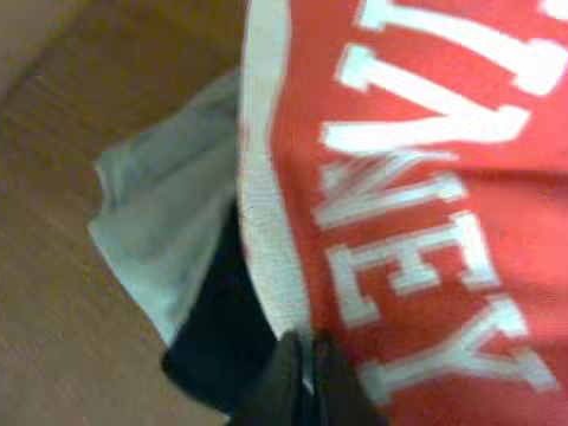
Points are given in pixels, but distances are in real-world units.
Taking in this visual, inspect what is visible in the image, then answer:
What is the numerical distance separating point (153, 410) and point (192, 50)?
0.19 meters

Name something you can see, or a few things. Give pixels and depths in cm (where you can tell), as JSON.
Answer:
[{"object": "shirt", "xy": [488, 188]}, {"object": "black garment", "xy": [221, 343]}, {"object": "grey garment", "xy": [162, 225], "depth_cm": 17.1}]

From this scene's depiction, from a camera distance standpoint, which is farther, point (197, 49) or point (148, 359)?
point (197, 49)

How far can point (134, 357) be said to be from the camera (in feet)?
0.59

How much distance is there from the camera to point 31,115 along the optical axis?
9.15 inches

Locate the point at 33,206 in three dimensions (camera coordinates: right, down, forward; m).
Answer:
(-0.134, -0.003, 0.215)

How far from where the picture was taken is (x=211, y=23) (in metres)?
0.23

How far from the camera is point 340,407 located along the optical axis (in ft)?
0.20

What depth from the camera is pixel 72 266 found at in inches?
7.84

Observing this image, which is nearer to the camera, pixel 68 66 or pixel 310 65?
pixel 310 65

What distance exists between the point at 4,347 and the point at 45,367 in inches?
1.01

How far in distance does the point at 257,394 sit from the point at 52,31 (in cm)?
25.7

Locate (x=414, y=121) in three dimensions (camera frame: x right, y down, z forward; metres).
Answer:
(0.047, -0.033, 0.136)

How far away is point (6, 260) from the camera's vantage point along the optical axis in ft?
0.68

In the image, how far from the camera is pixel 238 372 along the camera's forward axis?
5.86 inches

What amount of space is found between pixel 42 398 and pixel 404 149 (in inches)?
7.61

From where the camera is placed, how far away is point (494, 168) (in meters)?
0.14
